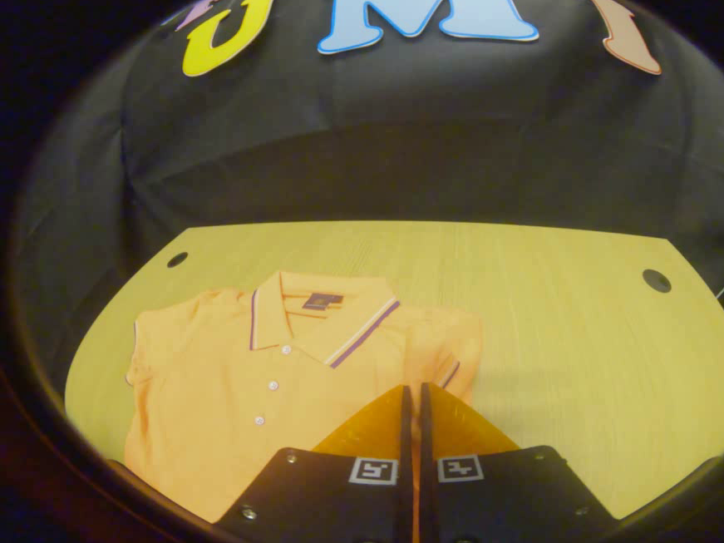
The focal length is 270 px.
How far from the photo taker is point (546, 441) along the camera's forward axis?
0.115 meters

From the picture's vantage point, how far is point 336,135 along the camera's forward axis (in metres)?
0.375

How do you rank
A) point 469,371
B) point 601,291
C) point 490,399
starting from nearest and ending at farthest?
point 490,399, point 469,371, point 601,291

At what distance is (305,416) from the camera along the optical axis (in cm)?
17.6

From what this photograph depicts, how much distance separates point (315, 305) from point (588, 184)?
457mm

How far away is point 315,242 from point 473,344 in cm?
29.0

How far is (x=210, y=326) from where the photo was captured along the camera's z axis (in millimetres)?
276

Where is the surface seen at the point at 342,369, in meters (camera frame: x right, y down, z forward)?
(-0.019, 0.092, 0.208)

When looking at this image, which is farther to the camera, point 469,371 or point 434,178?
point 434,178

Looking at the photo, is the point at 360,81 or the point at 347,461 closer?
the point at 347,461

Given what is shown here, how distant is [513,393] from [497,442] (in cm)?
11.2

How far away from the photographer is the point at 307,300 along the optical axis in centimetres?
29.0

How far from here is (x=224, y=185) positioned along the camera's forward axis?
19.71 inches

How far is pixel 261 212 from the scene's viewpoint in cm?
50.6

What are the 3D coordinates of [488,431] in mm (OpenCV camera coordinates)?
(47, 75, 81)

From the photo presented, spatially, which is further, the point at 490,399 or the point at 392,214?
the point at 392,214

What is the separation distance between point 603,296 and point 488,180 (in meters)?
0.255

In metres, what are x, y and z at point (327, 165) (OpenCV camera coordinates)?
(-0.063, -0.198, 0.409)

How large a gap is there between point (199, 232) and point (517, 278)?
0.654 m

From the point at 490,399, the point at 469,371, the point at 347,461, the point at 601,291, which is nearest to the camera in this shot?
the point at 347,461

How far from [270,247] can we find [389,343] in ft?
0.933

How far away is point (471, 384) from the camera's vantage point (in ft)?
0.579

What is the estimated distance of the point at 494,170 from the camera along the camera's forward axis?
1.110 ft
